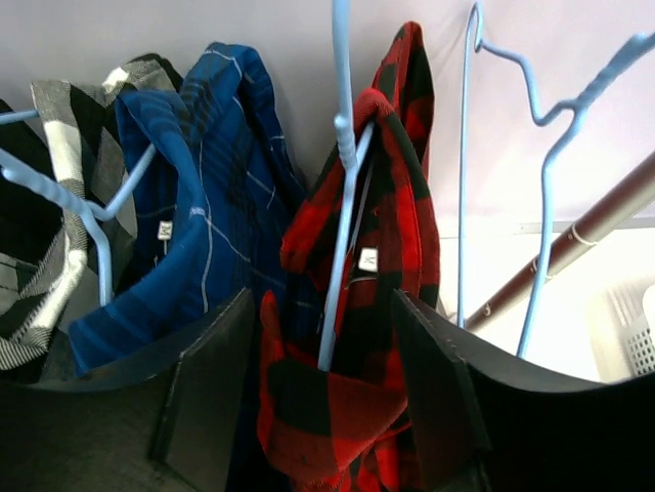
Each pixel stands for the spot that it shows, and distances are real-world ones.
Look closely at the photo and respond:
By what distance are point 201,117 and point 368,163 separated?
113 millimetres

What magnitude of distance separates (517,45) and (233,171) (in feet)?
0.905

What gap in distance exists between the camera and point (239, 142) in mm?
330

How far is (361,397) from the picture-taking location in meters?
0.149

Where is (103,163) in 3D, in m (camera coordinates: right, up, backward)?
(-0.134, 0.051, -0.236)

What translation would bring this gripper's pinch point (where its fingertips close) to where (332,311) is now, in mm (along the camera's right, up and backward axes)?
(3, -5, -12)

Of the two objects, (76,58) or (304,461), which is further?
(76,58)

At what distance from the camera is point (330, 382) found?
0.154 m

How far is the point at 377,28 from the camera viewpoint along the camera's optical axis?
0.330 m

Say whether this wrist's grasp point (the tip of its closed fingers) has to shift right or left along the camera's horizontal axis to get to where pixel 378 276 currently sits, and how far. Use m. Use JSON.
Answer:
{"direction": "right", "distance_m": 0.025}

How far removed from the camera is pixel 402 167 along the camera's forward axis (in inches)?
7.16

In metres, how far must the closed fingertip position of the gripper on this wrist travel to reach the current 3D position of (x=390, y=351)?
0.035

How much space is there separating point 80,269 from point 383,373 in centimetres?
13.6

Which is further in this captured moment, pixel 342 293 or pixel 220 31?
pixel 220 31

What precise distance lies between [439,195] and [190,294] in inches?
17.47

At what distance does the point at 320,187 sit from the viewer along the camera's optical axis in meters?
0.224

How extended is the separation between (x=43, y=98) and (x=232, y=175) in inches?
5.18

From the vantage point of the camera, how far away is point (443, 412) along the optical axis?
88 mm

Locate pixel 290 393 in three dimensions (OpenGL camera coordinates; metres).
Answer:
(-0.016, -0.059, -0.165)

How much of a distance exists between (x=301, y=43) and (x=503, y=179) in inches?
13.65

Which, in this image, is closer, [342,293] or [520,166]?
[342,293]

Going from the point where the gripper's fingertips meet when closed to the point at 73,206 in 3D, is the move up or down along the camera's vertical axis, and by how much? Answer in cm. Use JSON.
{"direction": "up", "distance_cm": 3.4}

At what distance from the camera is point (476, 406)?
0.227 ft

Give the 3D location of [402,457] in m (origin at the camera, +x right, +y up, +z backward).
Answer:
(0.063, -0.178, -0.339)

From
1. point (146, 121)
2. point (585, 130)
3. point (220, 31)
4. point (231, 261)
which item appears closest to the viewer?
point (146, 121)

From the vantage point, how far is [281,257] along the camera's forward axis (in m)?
0.251

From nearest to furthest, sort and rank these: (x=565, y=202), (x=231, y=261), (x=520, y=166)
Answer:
1. (x=231, y=261)
2. (x=520, y=166)
3. (x=565, y=202)
